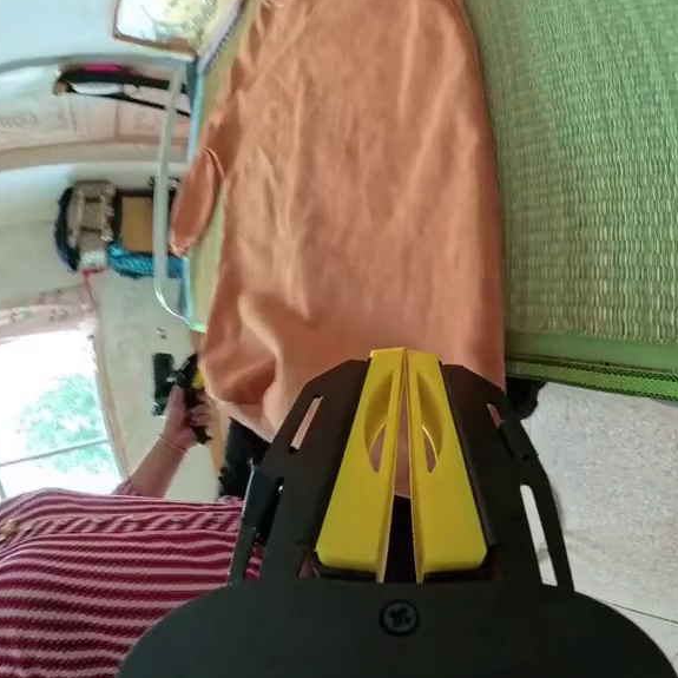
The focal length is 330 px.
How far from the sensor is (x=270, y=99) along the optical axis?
0.396 metres

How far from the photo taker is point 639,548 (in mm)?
366

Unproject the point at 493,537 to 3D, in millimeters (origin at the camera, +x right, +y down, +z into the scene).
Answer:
(31, 41, 55)

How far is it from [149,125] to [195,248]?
44.65 inches

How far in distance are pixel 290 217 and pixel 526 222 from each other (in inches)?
9.83

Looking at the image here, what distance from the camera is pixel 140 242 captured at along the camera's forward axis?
1.761 meters

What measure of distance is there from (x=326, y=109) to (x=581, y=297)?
12.11 inches

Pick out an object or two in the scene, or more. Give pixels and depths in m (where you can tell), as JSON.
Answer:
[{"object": "brown long sleeve shirt", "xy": [362, 142], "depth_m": 0.258}, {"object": "red striped shirt", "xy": [44, 588]}]

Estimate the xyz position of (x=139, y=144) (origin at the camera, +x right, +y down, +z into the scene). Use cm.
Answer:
(-107.0, -101.4, 140.4)

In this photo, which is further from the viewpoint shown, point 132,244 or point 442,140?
point 132,244

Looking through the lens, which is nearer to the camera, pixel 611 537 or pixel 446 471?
pixel 446 471

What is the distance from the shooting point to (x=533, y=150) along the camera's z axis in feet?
0.468

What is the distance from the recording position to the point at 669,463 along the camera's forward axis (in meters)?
0.342

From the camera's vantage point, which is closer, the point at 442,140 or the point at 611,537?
the point at 442,140

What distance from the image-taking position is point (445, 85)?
7.03 inches

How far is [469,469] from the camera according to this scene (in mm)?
71

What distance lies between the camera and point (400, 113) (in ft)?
0.725
